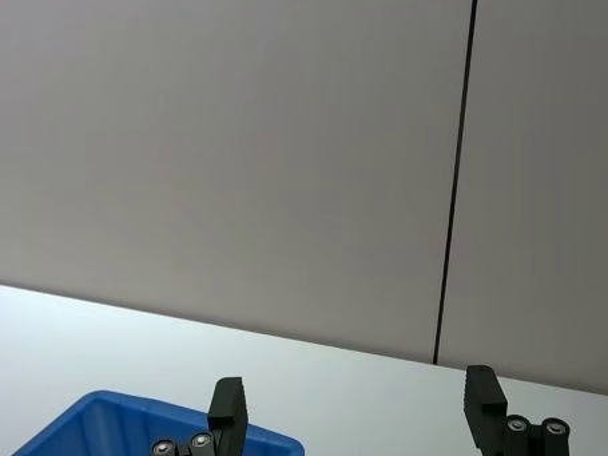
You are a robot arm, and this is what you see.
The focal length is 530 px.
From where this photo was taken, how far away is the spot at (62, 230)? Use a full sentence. The photo places the spot at (62, 230) at a depth of 0.671m.
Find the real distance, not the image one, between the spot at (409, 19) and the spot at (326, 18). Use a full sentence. Measured in 3D, the distance from the spot at (409, 19) to the spot at (326, 18) is 0.075m.
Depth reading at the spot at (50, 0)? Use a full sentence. The distance between the lens and the spot at (50, 0) is 0.571m.
